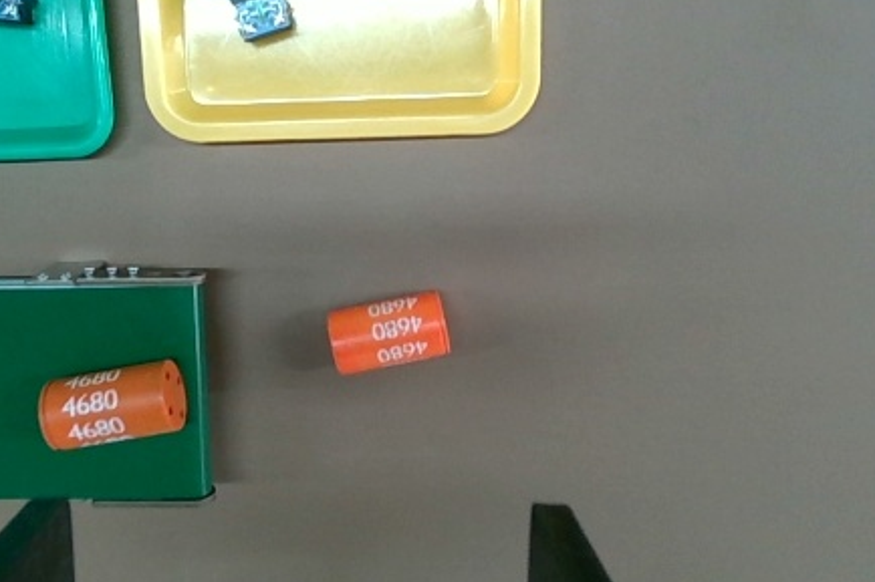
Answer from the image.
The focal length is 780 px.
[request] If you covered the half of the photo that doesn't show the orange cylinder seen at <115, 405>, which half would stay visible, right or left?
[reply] left
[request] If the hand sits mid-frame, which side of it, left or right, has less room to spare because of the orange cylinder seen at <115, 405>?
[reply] left
